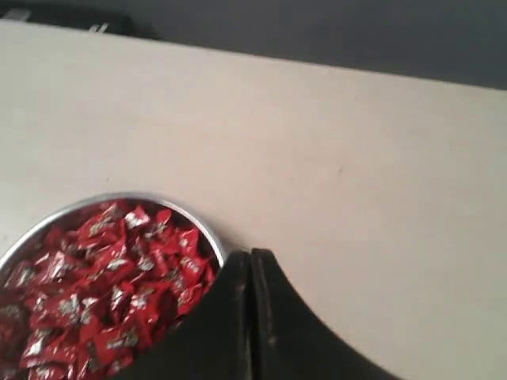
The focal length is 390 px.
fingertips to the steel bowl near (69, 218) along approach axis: 26.3 centimetres
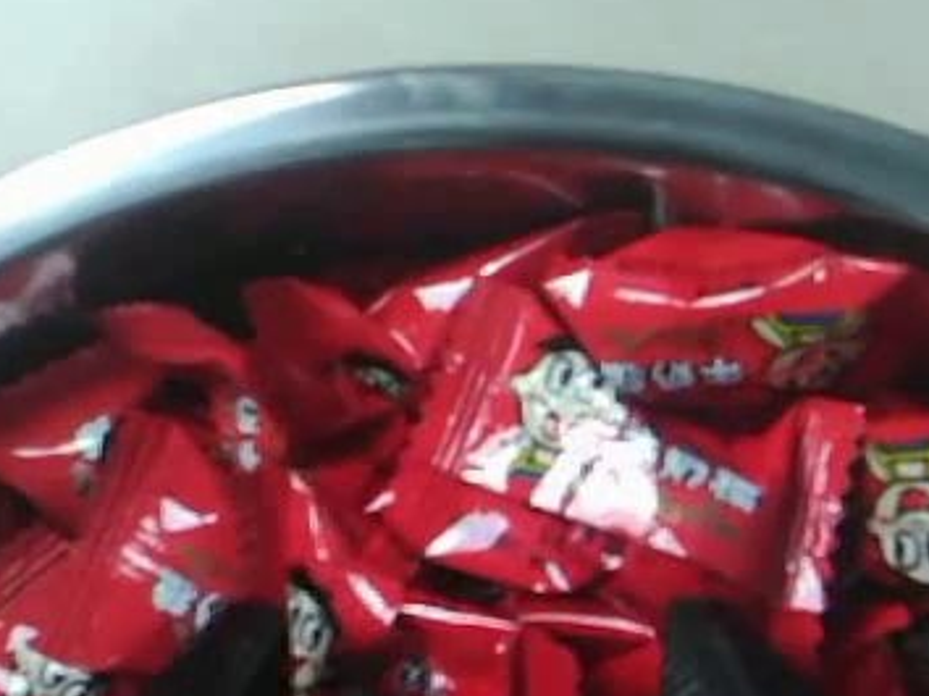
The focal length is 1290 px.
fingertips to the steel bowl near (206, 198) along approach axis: 2.9 centimetres
